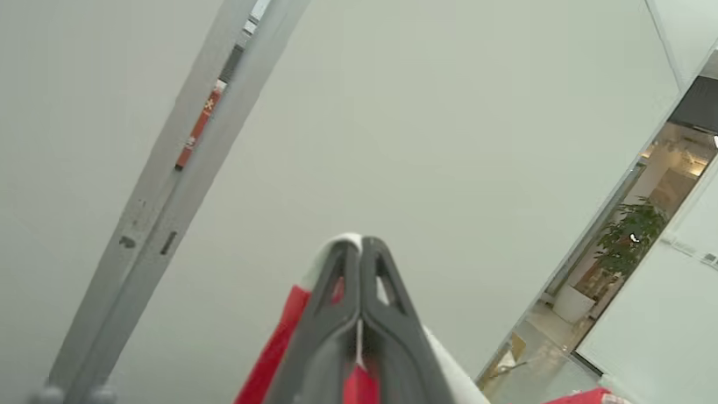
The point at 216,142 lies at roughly 53.5 cm from the camera.
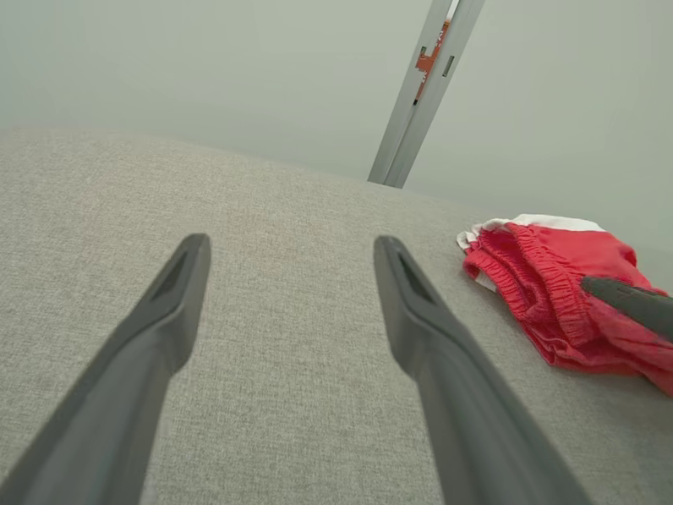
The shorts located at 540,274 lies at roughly 32.0 cm from the camera.
